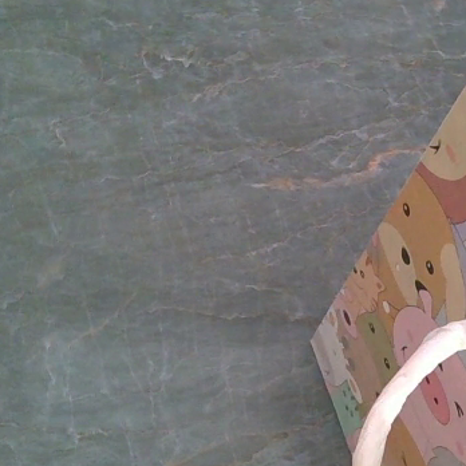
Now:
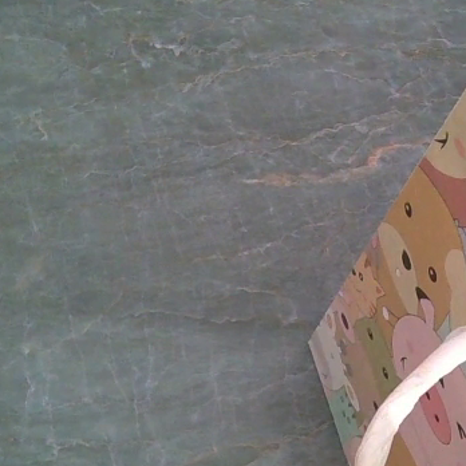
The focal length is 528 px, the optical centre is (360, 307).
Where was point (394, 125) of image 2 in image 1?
[392, 132]
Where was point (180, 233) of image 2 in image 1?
[191, 234]
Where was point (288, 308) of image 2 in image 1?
[294, 305]
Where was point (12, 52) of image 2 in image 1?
[32, 65]
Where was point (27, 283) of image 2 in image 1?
[47, 281]
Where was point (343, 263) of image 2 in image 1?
[346, 262]
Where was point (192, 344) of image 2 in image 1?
[203, 339]
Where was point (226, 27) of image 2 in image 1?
[233, 40]
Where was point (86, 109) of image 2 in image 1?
[101, 118]
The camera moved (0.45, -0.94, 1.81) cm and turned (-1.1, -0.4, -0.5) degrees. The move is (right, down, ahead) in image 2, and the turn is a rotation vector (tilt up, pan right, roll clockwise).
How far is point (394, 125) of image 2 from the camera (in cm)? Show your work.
In image 1: (392, 132)
Lens distortion: small
Corrected for the turn = (392, 132) rotated by (1.1, 0.4, 0.5) degrees = (398, 121)
Shift in x = 398 - 394 = 4 px, too small to triangulate
Estimated depth ~ 40.9 cm
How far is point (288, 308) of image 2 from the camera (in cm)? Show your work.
In image 1: (294, 305)
Lens distortion: small
Corrected for the turn = (294, 305) rotated by (1.1, 0.4, 0.5) degrees = (298, 294)
Shift in y = 294 - 308 = -14 px
Pixels from centre = 294 - 307 = -13 px
Depth = (focal length * move down - pixels from centre * move ahead) / shift = (528 * (-0.94) - (-13) * 1.81) / (-14) = (-496.32 - (-23.53)) / (-14) = -472.79 / (-14) = 33.8 cm
